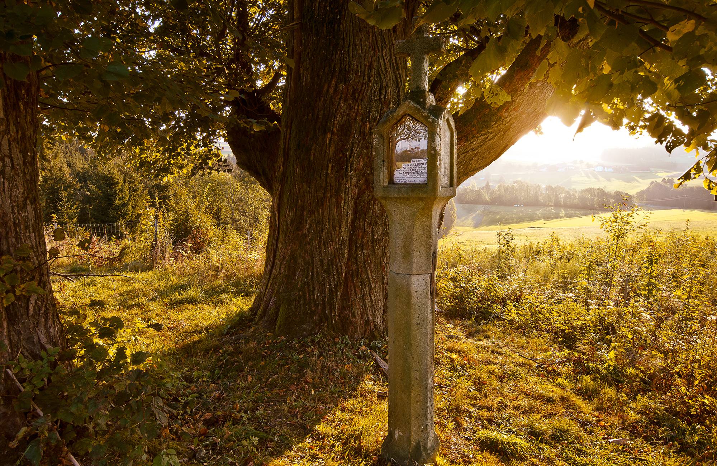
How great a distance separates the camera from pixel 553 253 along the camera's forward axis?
941 centimetres

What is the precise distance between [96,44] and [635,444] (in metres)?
4.82

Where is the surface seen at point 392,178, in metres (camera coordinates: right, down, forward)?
(0.22, -0.36, 2.38)

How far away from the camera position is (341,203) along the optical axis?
13.1 feet

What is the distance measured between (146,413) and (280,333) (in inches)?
84.0

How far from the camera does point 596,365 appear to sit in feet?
13.8

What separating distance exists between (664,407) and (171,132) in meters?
6.25

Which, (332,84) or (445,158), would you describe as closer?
(445,158)

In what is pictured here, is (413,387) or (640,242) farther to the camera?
(640,242)

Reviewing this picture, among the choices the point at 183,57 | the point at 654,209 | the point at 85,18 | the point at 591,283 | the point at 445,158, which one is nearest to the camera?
the point at 445,158

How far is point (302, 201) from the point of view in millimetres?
4086

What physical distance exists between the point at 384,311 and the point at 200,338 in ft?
7.48

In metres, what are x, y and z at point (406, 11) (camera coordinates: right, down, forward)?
(0.62, -2.87, 4.64)

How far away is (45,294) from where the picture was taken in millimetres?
2391

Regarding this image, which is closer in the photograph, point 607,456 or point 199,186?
point 607,456

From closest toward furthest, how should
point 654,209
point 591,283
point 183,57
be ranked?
point 183,57 → point 591,283 → point 654,209

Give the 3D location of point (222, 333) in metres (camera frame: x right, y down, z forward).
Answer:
(-1.69, 1.25, 4.43)

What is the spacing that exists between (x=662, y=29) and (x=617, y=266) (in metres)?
6.19

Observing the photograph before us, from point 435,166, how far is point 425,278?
2.39ft

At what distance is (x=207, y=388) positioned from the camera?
3.33 meters

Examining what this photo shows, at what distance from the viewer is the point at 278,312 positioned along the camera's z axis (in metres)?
4.23

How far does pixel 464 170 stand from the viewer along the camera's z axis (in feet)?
15.3

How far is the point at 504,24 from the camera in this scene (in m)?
2.55
